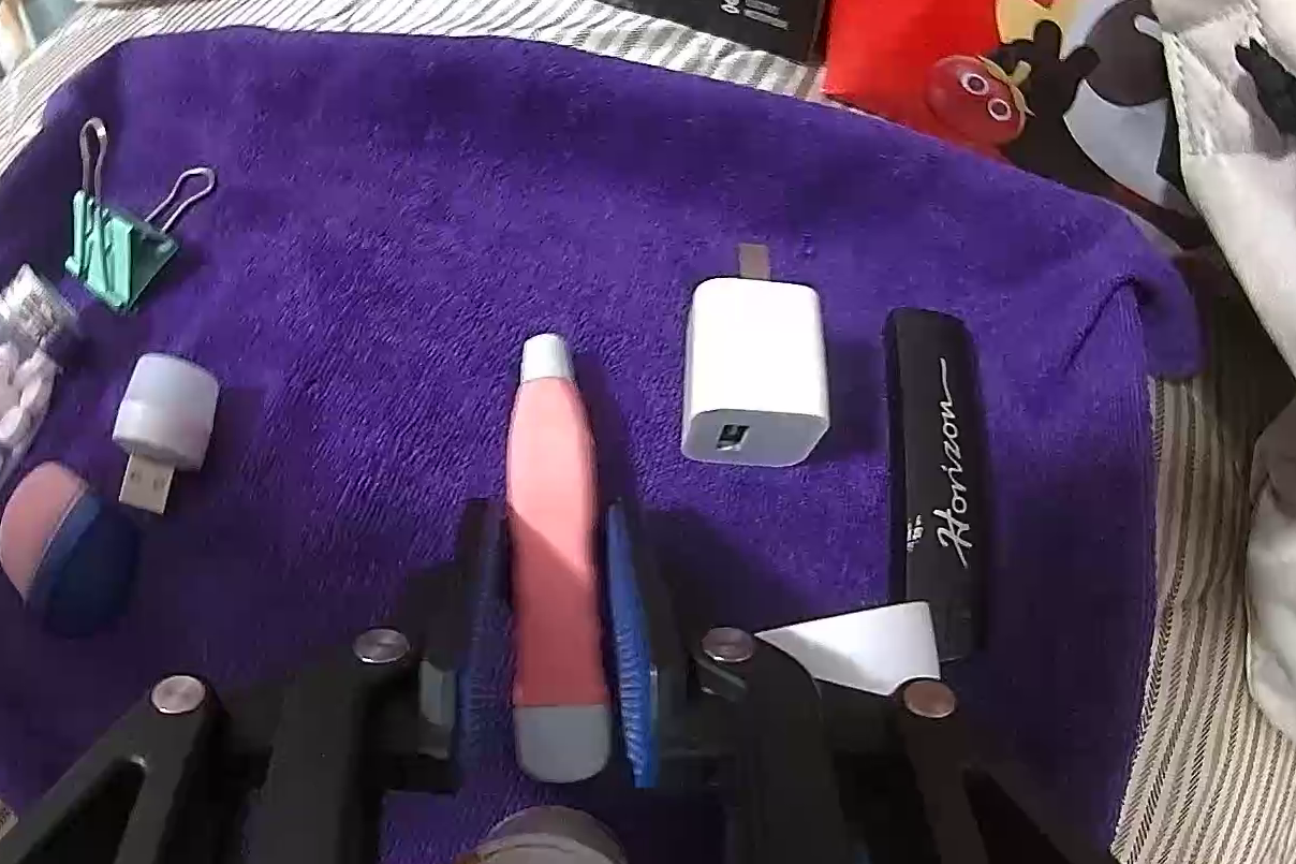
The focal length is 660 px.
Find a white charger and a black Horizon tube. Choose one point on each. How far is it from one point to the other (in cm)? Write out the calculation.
White charger: at (755, 372), depth ≈ 11.4 cm
Black Horizon tube: at (938, 458), depth ≈ 11.8 cm
Gap in the image plane ≈ 4.7 cm
Depth gap = 11.8 - 11.4 = 0.4 cm
Distance = √(gap in the image plane² + depth gap²) = √(4.7² + 0.4²) = 4.7 cm
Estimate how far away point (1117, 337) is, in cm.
10.7
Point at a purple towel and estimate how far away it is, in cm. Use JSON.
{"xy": [380, 158], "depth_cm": 18.1}
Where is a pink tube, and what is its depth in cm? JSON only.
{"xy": [554, 544], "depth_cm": 11.6}
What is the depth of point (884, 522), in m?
0.12
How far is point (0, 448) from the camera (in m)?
0.14
